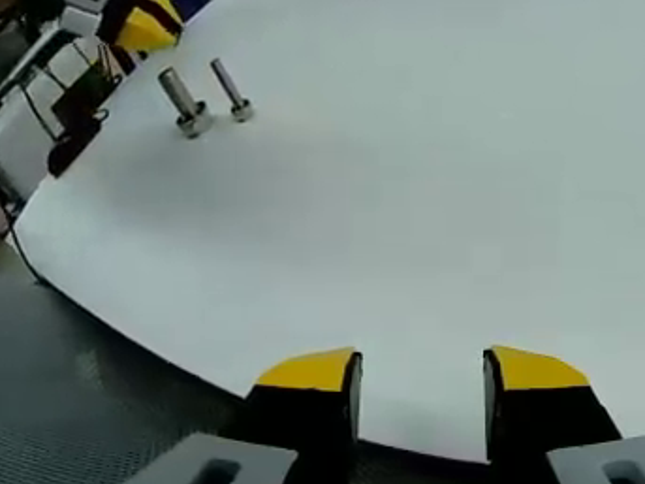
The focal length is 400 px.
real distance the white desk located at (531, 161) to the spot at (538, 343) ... 10cm.
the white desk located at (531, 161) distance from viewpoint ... 19cm.
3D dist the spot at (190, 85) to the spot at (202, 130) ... 15cm.
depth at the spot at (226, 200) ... 28cm.
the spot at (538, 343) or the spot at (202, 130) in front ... The spot at (538, 343).
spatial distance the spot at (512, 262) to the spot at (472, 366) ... 5cm.
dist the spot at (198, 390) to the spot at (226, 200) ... 14cm.
